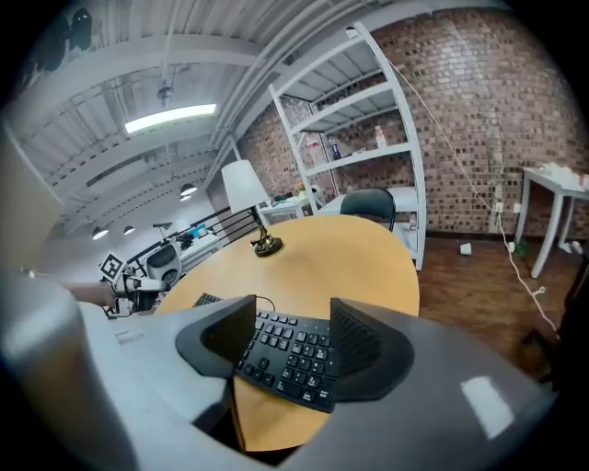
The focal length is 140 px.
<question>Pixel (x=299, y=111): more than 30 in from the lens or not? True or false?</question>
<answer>True.</answer>
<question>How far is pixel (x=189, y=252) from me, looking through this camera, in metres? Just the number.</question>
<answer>1.120</answer>
